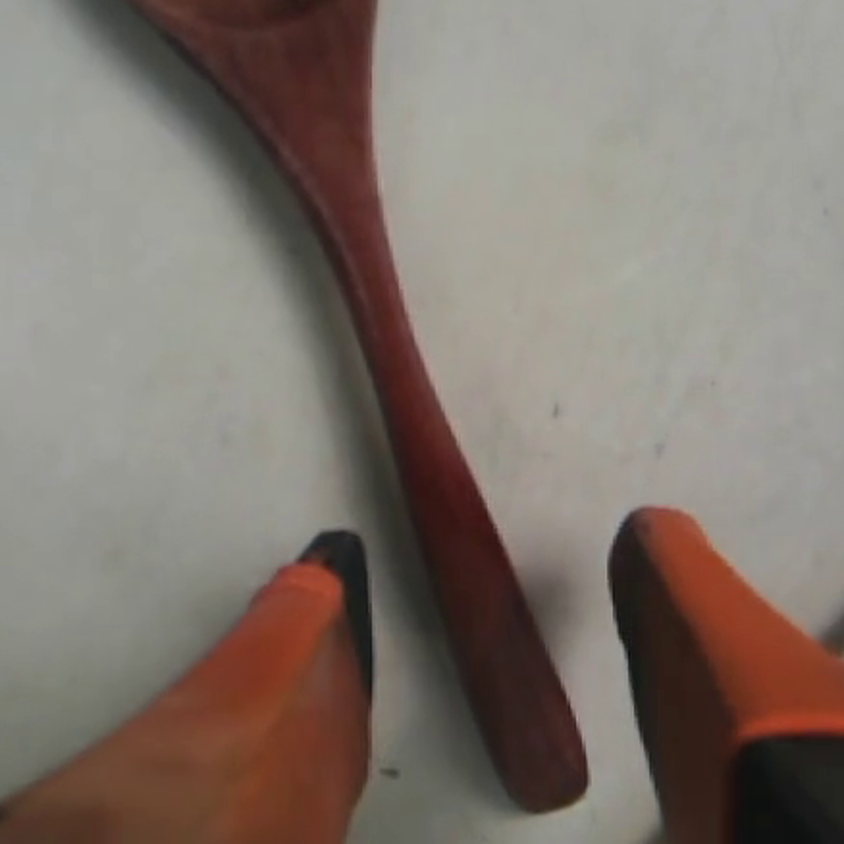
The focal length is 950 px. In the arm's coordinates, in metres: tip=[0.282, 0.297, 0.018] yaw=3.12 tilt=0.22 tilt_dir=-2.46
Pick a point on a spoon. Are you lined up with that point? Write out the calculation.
Spoon: pixel (268, 0)
Going straight down, the gripper lands at: (478, 550)
Gap right in the picture ≈ -0.028 m
Gap up in the picture ≈ 0.073 m
Picture right, in the arm's axes = (cos(yaw), sin(yaw)) = (cos(3.12), sin(3.12)) = (-1.000, 0.022)
Picture up, in the arm's axes = (-sin(yaw), cos(yaw)) = (-0.022, -1.000)
Move = gap right * picture right + gap up * picture up = -0.028 * (-1.000, 0.022) + 0.073 * (-0.022, -1.000) = (0.026, -0.074) m
New position = tip + move = (0.282, 0.297) + (0.026, -0.074) = (0.308, 0.223) m
Distance to move = sqrt(0.026^2 + (-0.074)^2) = 0.078 m
Lined up (within 0.02 m)? 0.078 >= 0.02, so no
